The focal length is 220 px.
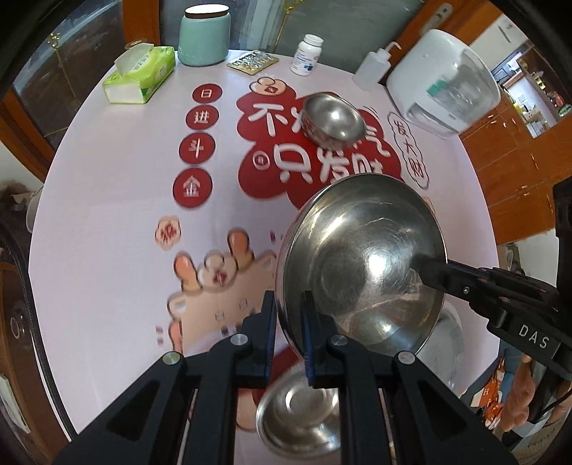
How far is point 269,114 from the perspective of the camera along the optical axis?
0.34m

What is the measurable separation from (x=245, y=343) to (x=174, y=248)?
0.699 feet

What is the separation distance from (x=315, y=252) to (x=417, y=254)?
0.07 meters

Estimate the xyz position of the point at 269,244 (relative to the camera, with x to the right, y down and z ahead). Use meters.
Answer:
(-0.020, 0.003, 0.282)

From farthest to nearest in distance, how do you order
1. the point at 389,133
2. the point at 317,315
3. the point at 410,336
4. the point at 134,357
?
the point at 389,133, the point at 134,357, the point at 410,336, the point at 317,315

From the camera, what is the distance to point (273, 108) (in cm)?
34.3

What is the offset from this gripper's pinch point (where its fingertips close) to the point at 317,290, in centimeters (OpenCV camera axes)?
(2.1, -0.5, 0.4)

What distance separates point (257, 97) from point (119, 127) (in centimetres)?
25.7

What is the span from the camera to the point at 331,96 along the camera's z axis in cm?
31.1

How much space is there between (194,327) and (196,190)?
0.576 feet

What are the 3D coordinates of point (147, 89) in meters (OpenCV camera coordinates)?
(-0.243, -0.269, 0.260)

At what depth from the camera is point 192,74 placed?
32.1 cm

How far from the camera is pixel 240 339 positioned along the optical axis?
7.8cm

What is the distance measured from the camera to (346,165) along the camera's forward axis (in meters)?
0.35

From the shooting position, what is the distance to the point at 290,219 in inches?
11.76

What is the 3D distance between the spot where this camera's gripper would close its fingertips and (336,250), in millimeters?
45

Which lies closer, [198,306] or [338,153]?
[198,306]

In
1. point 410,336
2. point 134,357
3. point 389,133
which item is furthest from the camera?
point 389,133

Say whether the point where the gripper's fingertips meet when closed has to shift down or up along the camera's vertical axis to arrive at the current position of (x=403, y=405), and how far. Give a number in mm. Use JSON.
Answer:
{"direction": "down", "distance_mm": 17}

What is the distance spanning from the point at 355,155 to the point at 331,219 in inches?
11.53

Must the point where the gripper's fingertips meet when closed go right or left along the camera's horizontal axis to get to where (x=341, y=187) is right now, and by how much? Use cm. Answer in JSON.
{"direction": "right", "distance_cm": 3.2}

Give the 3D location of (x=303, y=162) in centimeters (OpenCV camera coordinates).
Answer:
(3.0, -12.6, 32.8)

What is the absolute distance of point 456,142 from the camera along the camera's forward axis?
54.1cm

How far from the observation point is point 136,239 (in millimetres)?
236

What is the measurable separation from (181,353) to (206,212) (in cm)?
18.1

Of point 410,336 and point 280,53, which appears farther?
point 280,53

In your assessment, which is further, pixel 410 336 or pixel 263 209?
pixel 263 209
